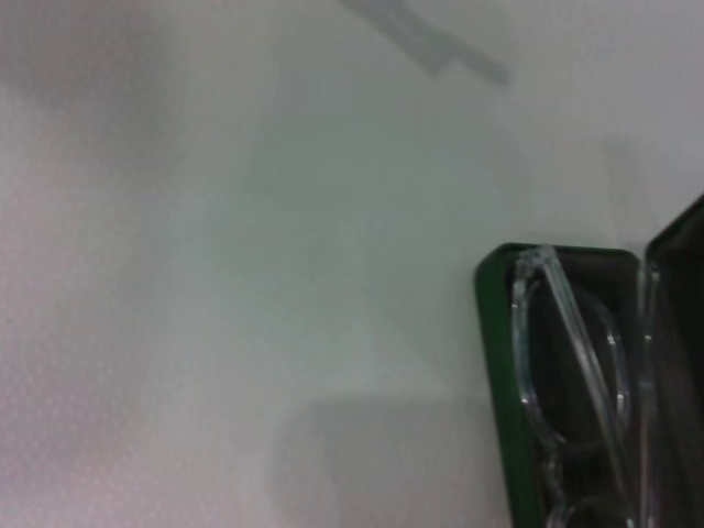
whats closer to the camera the spot at (9, 488) or the spot at (563, 21)
the spot at (9, 488)
whats closer to the camera the spot at (133, 328) or the spot at (176, 74)
the spot at (133, 328)
From this vantage point, how far off is the spot at (267, 342)? Measure in cm.
approx. 21.2 centimeters
Determine whether the spot at (179, 210) is located at a distance greater than 50 centimeters from the camera.
no
What's the depth of the spot at (231, 180) in this frame? Measure in cm.
approx. 23.0 centimeters
distance from the spot at (176, 74) to the spot at (231, 180)? Measure in cm.
approx. 4.5 centimeters
